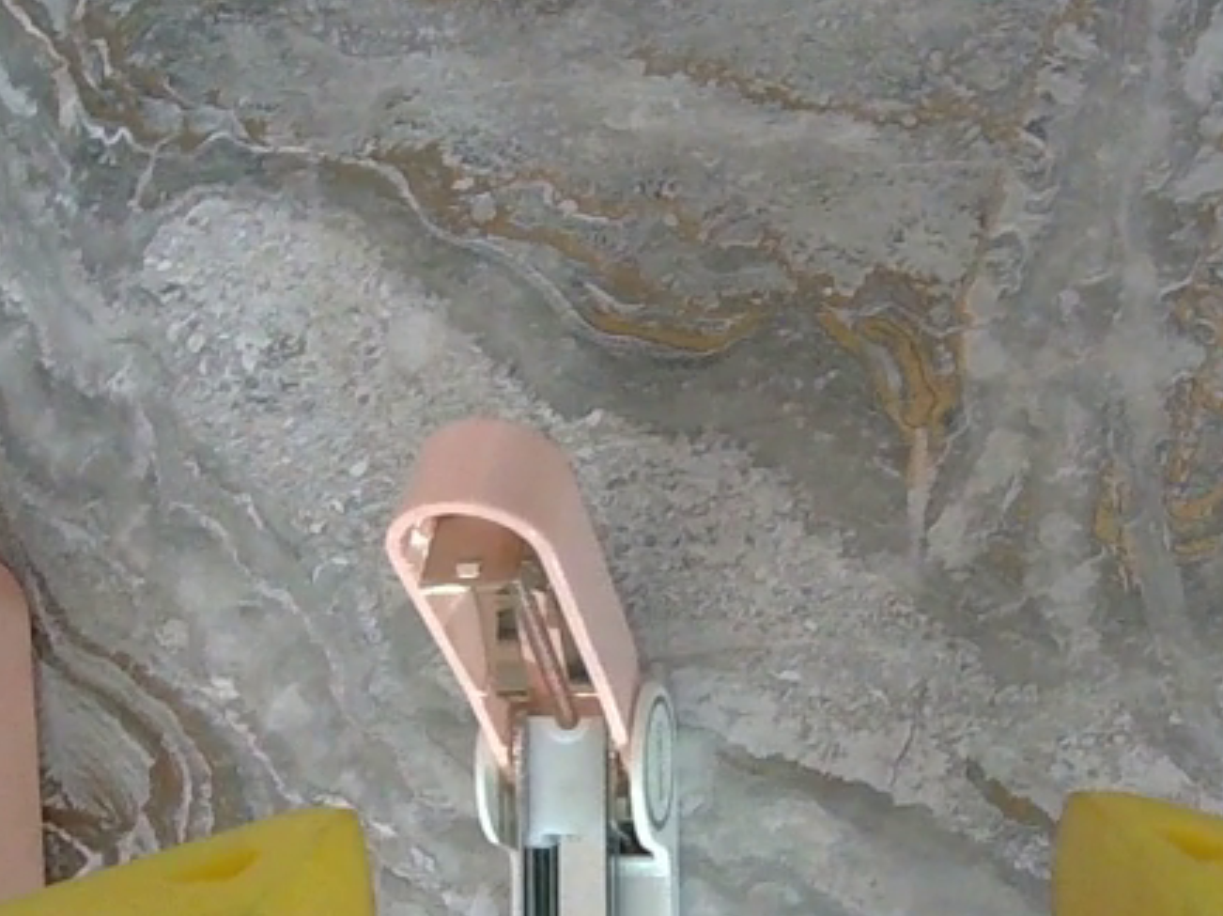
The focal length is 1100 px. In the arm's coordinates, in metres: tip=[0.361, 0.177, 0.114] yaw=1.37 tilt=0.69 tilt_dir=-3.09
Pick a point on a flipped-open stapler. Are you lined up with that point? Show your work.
Flipped-open stapler: at (550, 748)
Where the gripper would land, going straight down: (828, 770)
Offset right in the picture ≈ -0.041 m
Offset up in the picture ≈ 0.005 m
Picture right, in the arm's axes = (cos(yaw), sin(yaw)) = (cos(1.37), sin(1.37)) = (0.199, 0.980)
Picture up, in the arm's axes = (-sin(yaw), cos(yaw)) = (-0.980, 0.199)
Move = offset right × picture right + offset up × picture up = -0.041 × (0.199, 0.980) + 0.005 × (-0.980, 0.199) = (-0.013, -0.039) m
Goal = tip + move = (0.361, 0.177) + (-0.013, -0.039) = (0.348, 0.138) m
Length of the move = √((-0.013)² + (-0.039)²) = 0.041 m
Lined up (within 0.02 m)? 0.041 ≥ 0.02, so no
